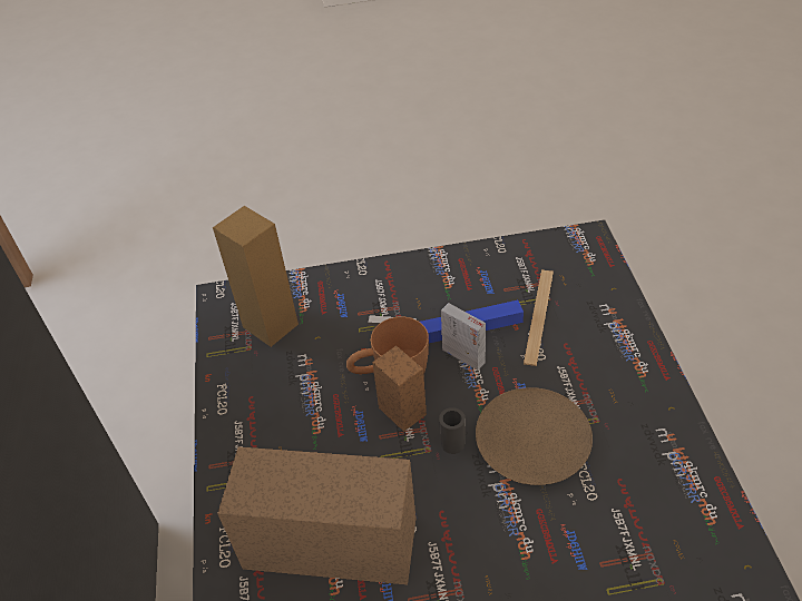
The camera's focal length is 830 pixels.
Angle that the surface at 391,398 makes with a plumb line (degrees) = 0°
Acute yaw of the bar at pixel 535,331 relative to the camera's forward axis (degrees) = 18°
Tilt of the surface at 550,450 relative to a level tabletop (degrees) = 0°
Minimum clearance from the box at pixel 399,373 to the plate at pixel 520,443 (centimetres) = 6.7 cm
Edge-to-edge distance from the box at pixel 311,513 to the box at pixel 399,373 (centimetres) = 11.8 cm
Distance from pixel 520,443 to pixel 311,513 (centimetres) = 30.4 cm
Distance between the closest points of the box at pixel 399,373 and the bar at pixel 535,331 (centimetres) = 15.2 cm
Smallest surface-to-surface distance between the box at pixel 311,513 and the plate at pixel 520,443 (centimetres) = 10.8 cm
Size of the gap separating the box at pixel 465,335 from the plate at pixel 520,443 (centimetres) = 5.5 cm
